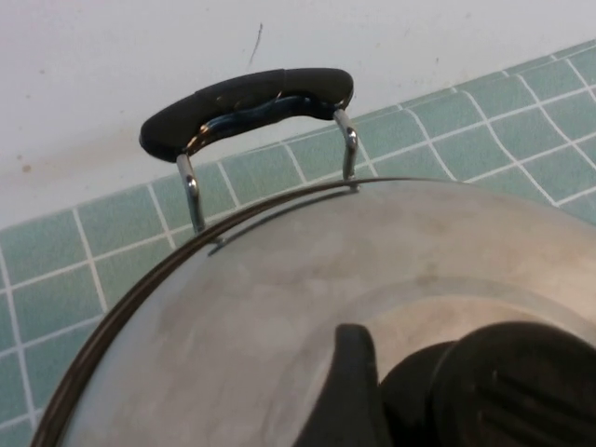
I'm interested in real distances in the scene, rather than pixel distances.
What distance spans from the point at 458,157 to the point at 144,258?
230 mm

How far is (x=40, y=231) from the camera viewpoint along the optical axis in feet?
1.22

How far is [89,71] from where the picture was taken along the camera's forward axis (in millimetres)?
313

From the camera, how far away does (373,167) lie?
0.40 m

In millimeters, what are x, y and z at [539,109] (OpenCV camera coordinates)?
(185, -92, 429)

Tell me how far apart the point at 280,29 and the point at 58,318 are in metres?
0.22

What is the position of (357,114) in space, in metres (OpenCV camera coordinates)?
(0.049, -0.092, 0.440)

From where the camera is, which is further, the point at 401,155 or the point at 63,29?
the point at 401,155

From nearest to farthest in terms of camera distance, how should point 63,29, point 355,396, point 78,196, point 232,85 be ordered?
1. point 355,396
2. point 232,85
3. point 63,29
4. point 78,196

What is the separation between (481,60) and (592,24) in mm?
107

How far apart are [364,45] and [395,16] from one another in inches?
1.06

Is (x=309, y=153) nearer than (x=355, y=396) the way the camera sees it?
No

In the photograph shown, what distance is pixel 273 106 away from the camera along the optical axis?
223mm

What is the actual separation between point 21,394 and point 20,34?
0.619 ft

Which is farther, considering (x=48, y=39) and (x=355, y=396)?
(x=48, y=39)

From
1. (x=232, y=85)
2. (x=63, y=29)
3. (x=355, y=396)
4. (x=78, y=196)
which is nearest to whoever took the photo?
(x=355, y=396)

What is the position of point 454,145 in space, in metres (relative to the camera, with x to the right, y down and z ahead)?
(0.117, -0.062, 0.411)

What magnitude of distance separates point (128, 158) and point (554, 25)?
1.151 feet

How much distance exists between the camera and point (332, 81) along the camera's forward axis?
9.06 inches

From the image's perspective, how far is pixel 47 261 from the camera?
1.175ft

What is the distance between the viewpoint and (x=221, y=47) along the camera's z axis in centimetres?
33.9

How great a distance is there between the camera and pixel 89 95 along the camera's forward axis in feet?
1.07

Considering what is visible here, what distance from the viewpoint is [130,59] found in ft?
1.05
